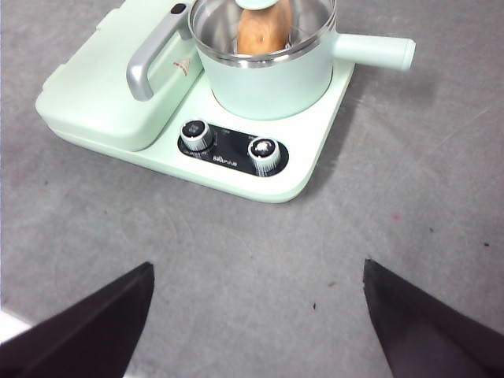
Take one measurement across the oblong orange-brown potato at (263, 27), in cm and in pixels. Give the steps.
True size ≈ 6.0 cm
Edge pixels: (239, 27), (290, 27)
Size in the image = 290 - 239 = 51 px
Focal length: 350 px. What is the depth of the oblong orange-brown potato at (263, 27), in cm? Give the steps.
Depth = focal length · true size / size in the image = 350 · 6.0 / 51 = 41.2 cm
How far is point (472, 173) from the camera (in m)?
0.41
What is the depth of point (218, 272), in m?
0.39
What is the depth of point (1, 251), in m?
0.44
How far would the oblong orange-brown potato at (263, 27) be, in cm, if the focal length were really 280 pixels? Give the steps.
Depth = focal length · true size / size in the image = 280 · 6.0 / 51 = 32.9 cm
